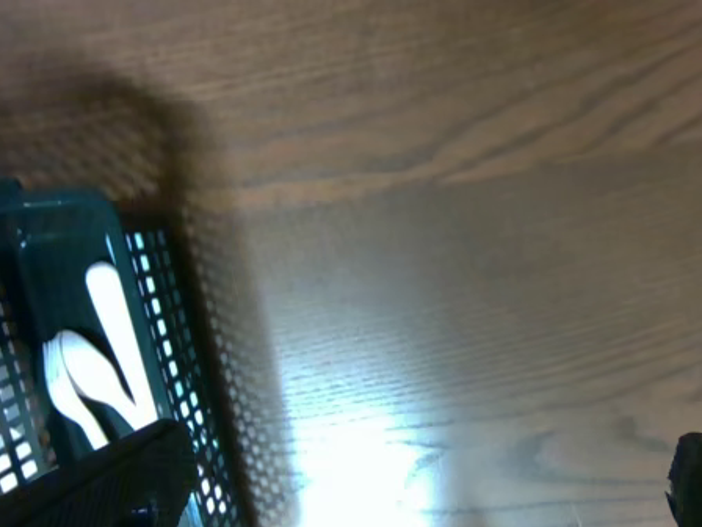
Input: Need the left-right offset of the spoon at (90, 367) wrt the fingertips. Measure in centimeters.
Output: left: 22.0 cm
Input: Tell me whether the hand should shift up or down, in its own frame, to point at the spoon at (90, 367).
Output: down
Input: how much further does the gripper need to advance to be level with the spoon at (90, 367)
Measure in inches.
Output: about 7.9 in
